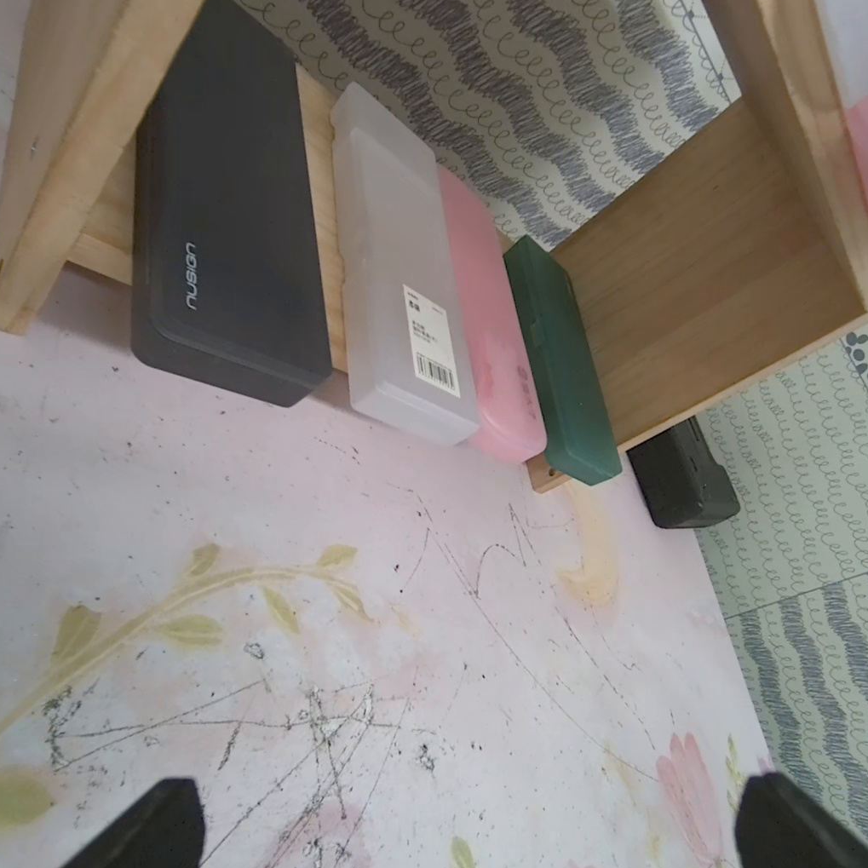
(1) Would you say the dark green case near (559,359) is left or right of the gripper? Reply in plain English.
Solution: To grasp the dark green case near (559,359), the jaws have to slide right.
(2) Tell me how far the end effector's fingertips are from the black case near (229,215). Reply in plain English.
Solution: The black case near (229,215) sits 21.9cm from the gripper's fingertips.
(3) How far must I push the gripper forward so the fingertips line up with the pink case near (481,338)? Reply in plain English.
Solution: The axial distance from the jaws to the pink case near (481,338) is 29.7cm.
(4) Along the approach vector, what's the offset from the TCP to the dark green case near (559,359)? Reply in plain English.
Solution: The fingertips would draw level with the dark green case near (559,359) after a forward move of 36.5cm.
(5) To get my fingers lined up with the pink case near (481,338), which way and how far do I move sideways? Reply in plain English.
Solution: I need to move sideways to line up with the pink case near (481,338), and the move is 0.7cm right.
